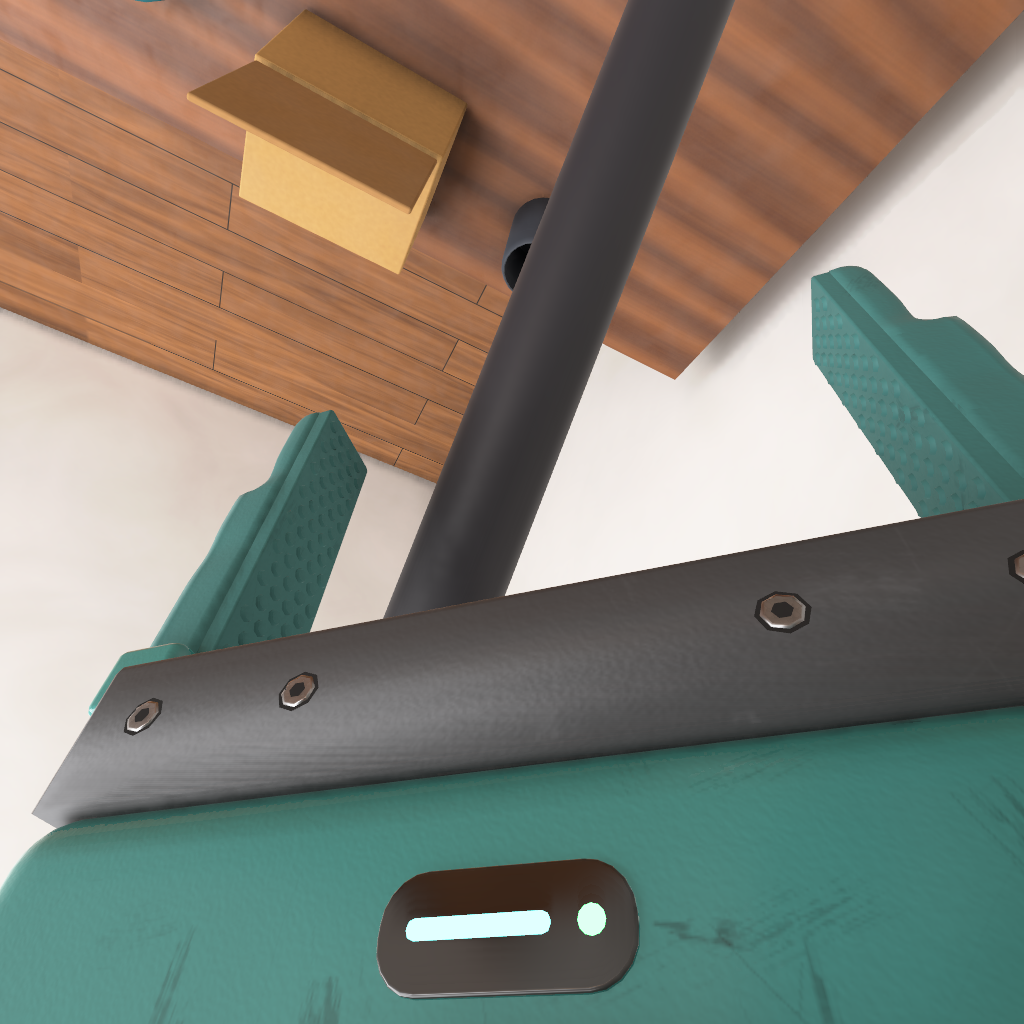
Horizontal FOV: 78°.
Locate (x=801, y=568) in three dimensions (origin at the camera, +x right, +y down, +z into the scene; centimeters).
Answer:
(2.8, 0.5, 6.0)

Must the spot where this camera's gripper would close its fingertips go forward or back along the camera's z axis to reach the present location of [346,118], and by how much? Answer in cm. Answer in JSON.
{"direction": "forward", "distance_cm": 31.7}

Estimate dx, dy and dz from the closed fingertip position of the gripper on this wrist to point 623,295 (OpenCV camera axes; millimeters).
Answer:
(111, -209, 550)

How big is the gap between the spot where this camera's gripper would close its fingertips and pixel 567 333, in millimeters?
17

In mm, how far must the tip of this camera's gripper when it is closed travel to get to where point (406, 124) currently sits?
462

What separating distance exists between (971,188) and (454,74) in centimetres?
44.4

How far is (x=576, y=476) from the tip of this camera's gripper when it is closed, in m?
0.982

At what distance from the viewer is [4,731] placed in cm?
139.6

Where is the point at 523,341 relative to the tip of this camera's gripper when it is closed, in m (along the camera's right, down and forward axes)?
(-0.009, -0.013, 0.009)

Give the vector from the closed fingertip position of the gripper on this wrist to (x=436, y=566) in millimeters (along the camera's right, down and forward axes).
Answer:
(-30, 43, 5)

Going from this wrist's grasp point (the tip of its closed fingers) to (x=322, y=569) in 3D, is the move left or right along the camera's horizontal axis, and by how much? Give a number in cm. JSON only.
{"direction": "left", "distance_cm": 5.2}

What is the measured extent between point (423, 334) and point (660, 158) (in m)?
1.662

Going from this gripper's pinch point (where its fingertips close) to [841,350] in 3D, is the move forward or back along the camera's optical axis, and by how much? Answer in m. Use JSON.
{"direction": "back", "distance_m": 0.028}

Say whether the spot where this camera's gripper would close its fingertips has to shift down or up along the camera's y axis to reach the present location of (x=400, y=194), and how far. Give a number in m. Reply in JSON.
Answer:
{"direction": "up", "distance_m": 0.182}

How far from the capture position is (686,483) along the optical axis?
763 millimetres

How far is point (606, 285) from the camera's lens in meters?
0.161

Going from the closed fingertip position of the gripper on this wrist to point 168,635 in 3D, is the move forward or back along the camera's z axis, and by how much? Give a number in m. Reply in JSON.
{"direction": "back", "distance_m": 0.044}

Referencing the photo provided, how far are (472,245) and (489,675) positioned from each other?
2.251 ft

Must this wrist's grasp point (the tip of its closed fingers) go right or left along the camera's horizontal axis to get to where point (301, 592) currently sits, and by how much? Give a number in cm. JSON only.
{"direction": "left", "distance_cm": 5.3}

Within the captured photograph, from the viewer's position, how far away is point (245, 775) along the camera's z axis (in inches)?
2.47
